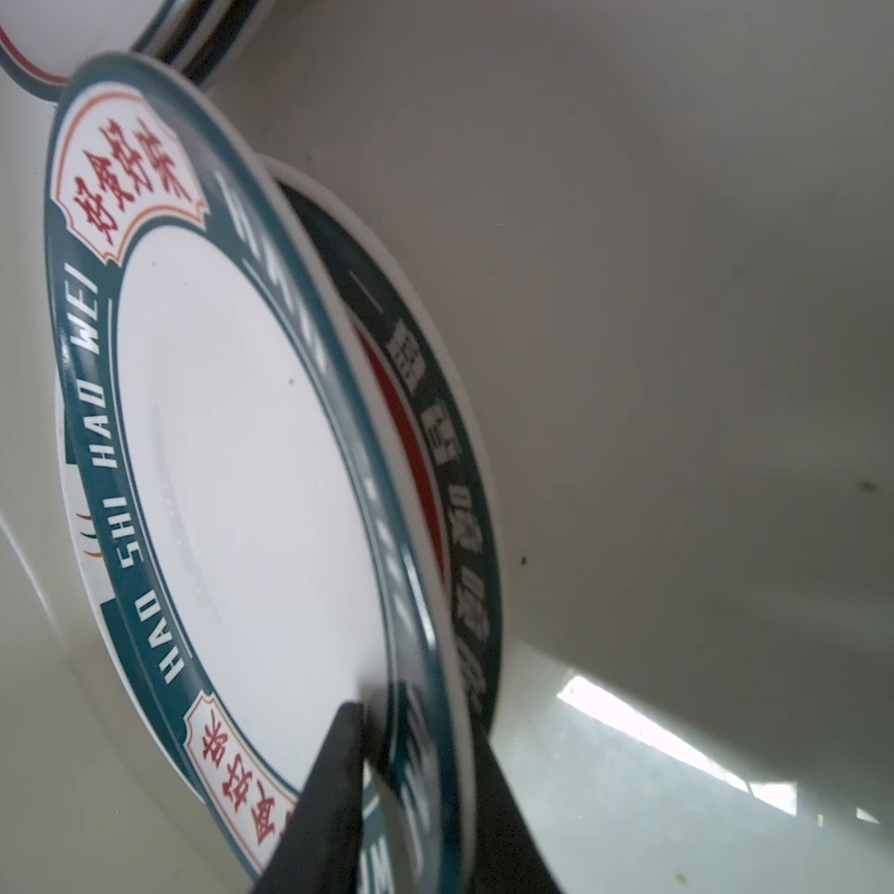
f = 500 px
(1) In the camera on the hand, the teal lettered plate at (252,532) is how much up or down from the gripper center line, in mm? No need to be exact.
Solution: up 8 millimeters
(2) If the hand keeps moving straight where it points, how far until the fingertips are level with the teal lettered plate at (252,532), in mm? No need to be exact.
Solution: approximately 46 millimeters
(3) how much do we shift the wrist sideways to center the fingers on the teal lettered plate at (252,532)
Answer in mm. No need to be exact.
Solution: left 39 millimeters
